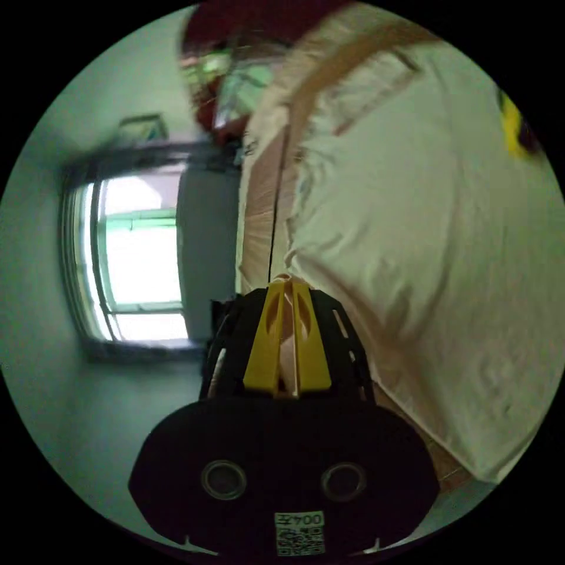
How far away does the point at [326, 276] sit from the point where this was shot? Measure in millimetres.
Roughly 666mm.
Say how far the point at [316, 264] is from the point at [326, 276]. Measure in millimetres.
About 97mm, straight-line.
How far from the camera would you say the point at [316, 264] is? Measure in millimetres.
It's 739mm away.
